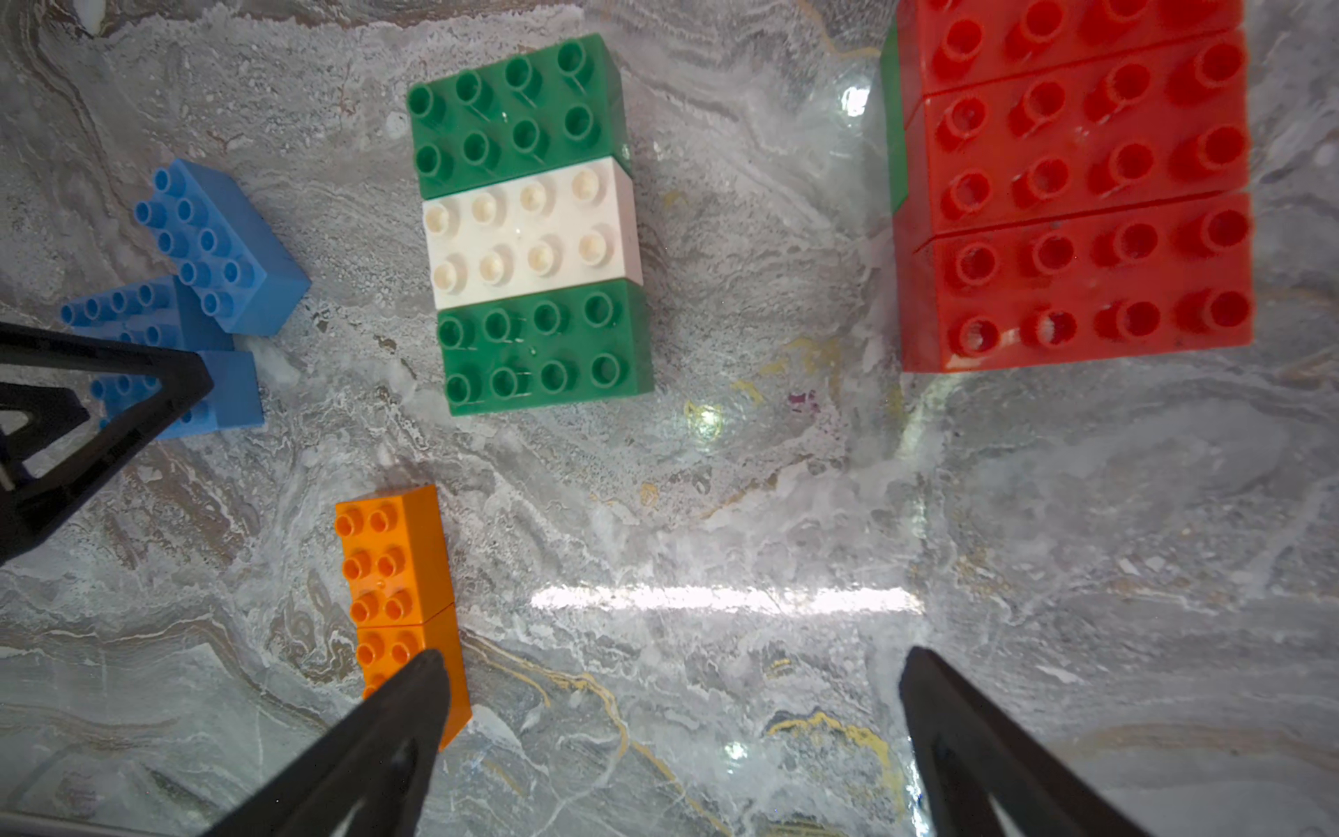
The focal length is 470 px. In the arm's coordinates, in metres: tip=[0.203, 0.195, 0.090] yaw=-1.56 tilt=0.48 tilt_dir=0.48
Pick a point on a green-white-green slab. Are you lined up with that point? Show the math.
Green-white-green slab: pixel (532, 226)
Going straight down, the gripper lands at: (722, 547)
Offset right in the image ≈ -0.051 m
Offset up in the image ≈ 0.100 m
Image right, in the arm's axes = (cos(yaw), sin(yaw)) = (cos(-1.56), sin(-1.56)) = (0.011, -1.000)
Image up, in the arm's axes = (-sin(yaw), cos(yaw)) = (1.000, 0.011)
Move = offset right · image right + offset up · image up = -0.051 · (0.011, -1.000) + 0.100 · (1.000, 0.011) = (0.099, 0.052) m
Goal = tip + move = (0.203, 0.195) + (0.099, 0.052) = (0.302, 0.247) m
Distance to move = √(0.099² + 0.052²) = 0.112 m
Lined up (within 0.02 m)? 0.112 ≥ 0.02, so no
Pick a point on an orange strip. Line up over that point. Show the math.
Orange strip: pixel (399, 594)
Going straight down, the gripper lands at: (722, 547)
Offset right in the image ≈ -0.122 m
Offset up in the image ≈ -0.021 m
Image right, in the arm's axes = (cos(yaw), sin(yaw)) = (cos(-1.56), sin(-1.56)) = (0.011, -1.000)
Image up, in the arm's axes = (-sin(yaw), cos(yaw)) = (1.000, 0.011)
Move = offset right · image right + offset up · image up = -0.122 · (0.011, -1.000) + (-0.021) · (1.000, 0.011) = (-0.022, 0.122) m
Goal = tip + move = (0.203, 0.195) + (-0.022, 0.122) = (0.181, 0.317) m
Distance to move = √((-0.022)² + 0.122²) = 0.124 m
Lined up before the move (within 0.02 m)? 0.124 ≥ 0.02, so no
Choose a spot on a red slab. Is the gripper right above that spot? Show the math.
Red slab: pixel (1079, 196)
Going straight down, the gripper lands at: (722, 547)
Offset right in the image ≈ 0.089 m
Offset up in the image ≈ 0.097 m
Image right, in the arm's axes = (cos(yaw), sin(yaw)) = (cos(-1.56), sin(-1.56)) = (0.011, -1.000)
Image up, in the arm's axes = (-sin(yaw), cos(yaw)) = (1.000, 0.011)
Move = offset right · image right + offset up · image up = 0.089 · (0.011, -1.000) + 0.097 · (1.000, 0.011) = (0.098, -0.088) m
Goal = tip + move = (0.203, 0.195) + (0.098, -0.088) = (0.301, 0.107) m
Distance to move = √(0.098² + (-0.088)²) = 0.132 m
Lined up (within 0.02 m)? 0.132 ≥ 0.02, so no
